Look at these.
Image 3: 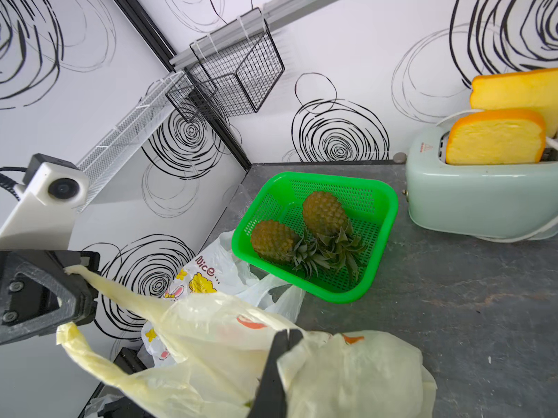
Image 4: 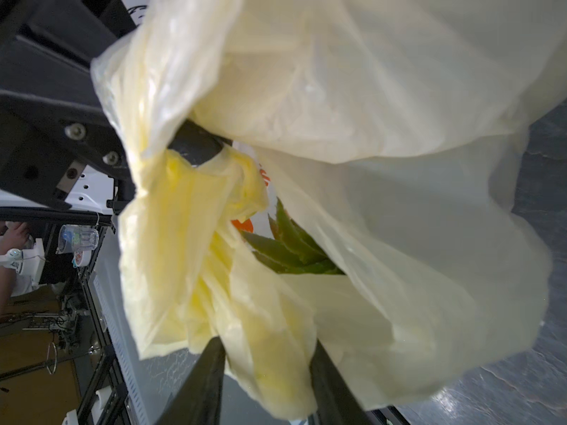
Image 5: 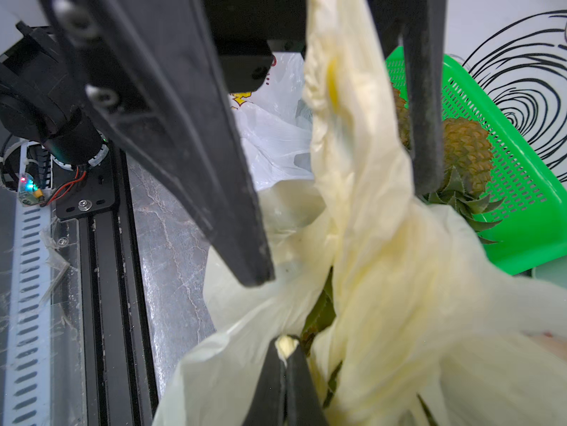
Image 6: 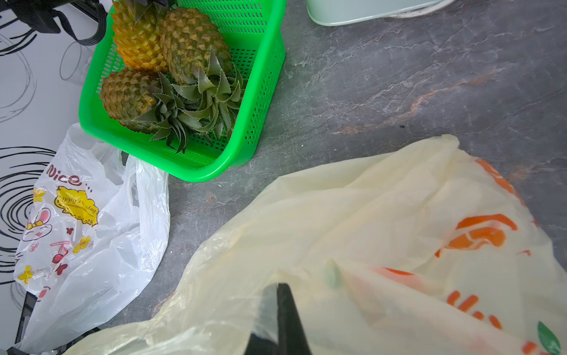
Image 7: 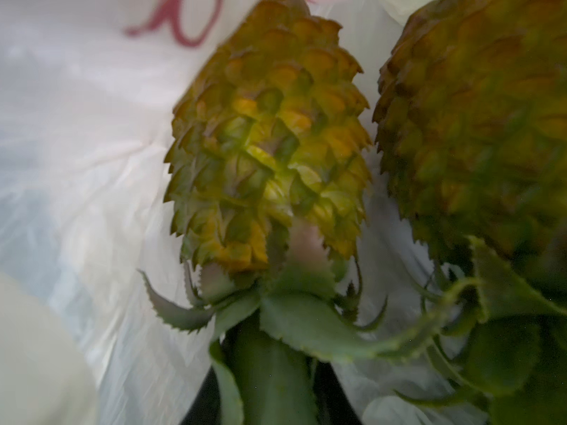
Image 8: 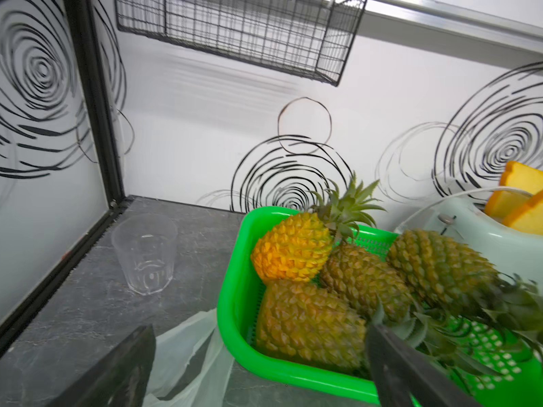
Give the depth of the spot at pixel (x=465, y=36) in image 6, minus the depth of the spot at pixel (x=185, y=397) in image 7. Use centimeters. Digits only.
9.6
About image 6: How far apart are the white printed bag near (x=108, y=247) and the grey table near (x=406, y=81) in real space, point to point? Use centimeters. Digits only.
53.8
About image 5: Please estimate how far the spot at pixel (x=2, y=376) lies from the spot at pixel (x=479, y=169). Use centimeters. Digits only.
60.4
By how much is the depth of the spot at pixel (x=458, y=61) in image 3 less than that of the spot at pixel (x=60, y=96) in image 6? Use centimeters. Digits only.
12.1
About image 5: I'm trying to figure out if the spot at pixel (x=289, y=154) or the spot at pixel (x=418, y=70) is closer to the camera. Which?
spot at pixel (x=418, y=70)
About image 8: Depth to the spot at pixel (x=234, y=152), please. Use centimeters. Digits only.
52.3
